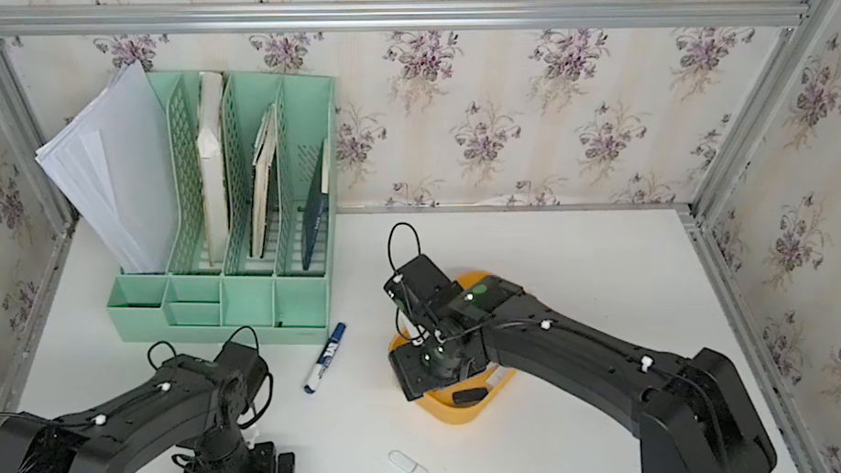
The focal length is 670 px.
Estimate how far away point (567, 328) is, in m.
0.606
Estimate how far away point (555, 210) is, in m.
1.267
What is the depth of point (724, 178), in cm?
120.3
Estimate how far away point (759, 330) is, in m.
1.127
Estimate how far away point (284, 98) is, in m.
1.071
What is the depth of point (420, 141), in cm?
118.0
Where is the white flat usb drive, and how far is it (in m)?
(482, 466), 0.923 m
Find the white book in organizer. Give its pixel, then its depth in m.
(212, 137), 0.945 m
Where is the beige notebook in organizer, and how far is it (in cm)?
(267, 140), 103.0 cm
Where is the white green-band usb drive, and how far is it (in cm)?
(416, 445), 93.0 cm
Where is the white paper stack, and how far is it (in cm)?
(115, 160), 97.1 cm
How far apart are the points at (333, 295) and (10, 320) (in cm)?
52.8
